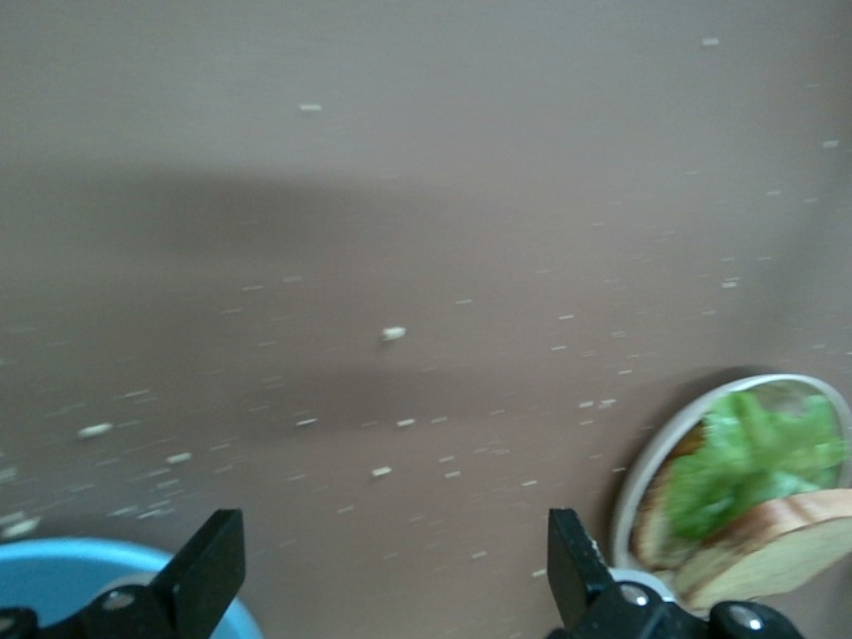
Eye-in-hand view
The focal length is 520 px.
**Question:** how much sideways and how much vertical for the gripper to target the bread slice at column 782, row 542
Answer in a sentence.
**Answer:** The end effector points straight at the bread slice at column 782, row 542 after shifting 22.8 cm right and 8.5 cm down.

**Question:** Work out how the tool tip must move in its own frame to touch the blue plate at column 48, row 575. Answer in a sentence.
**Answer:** I can touch the blue plate at column 48, row 575 with my fingertips by moving 15.8 cm left, 5.3 cm down and 5.7 cm forward.

